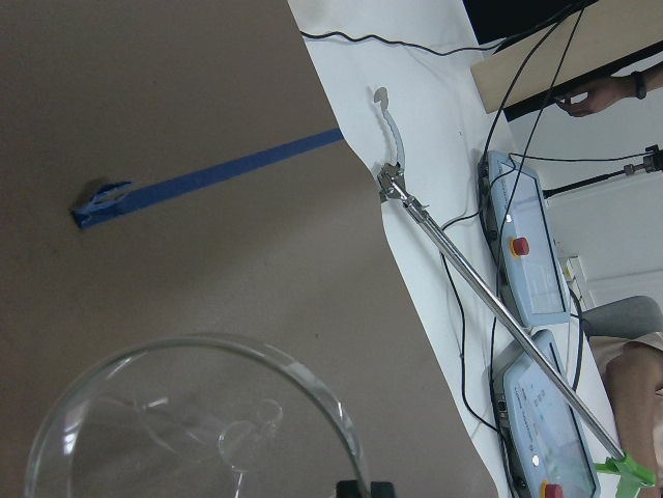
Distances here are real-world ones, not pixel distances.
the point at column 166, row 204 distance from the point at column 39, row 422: 12 cm
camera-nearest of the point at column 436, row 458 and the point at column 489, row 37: The point at column 436, row 458
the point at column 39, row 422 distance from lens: 20 cm
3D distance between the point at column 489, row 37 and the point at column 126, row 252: 95 cm
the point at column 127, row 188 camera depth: 24 cm
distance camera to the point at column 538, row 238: 85 cm
